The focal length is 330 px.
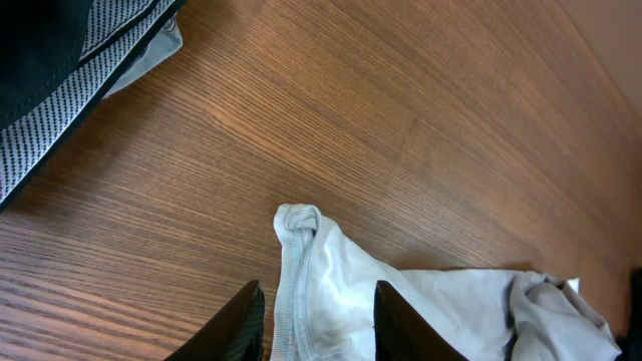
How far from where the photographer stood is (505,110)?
1.238 feet

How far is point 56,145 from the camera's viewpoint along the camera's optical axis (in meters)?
0.136

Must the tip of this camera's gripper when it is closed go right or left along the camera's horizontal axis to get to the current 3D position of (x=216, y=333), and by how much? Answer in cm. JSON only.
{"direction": "left", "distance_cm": 2.0}

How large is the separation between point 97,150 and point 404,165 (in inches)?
9.25

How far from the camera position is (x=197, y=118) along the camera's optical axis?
0.693 ft

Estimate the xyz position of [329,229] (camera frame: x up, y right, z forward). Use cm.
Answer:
(-3.5, 0.6, 24.2)

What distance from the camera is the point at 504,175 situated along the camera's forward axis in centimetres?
37.6

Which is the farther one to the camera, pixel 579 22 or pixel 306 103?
pixel 579 22

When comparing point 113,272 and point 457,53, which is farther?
point 457,53

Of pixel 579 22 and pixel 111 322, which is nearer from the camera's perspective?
pixel 111 322

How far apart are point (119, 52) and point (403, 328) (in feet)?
0.527

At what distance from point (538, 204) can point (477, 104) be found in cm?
16.6

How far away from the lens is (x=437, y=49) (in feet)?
1.058

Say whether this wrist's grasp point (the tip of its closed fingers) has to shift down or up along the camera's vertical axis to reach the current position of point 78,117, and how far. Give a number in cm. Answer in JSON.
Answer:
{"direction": "up", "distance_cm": 6.1}

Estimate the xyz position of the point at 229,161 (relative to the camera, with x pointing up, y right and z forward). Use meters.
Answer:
(0.013, -0.063, 0.221)

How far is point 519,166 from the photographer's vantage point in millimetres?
391

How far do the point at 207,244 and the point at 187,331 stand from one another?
2.23 inches

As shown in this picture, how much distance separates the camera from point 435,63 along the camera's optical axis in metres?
0.321

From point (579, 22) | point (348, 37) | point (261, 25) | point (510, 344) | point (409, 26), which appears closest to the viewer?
point (261, 25)

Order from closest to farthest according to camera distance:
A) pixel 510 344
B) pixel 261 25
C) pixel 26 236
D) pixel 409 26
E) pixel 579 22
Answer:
pixel 26 236, pixel 261 25, pixel 409 26, pixel 510 344, pixel 579 22

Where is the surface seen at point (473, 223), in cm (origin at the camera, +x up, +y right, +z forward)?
(-4.5, 16.4, 35.0)

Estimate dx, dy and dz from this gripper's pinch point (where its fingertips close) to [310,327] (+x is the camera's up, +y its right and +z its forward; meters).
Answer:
(-0.076, -0.008, 0.149)

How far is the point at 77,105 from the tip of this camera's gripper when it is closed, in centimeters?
12.9

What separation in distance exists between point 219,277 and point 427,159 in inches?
8.45

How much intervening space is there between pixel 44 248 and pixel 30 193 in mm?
30

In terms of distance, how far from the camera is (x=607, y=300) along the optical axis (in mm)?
514

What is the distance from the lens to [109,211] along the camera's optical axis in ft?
0.614
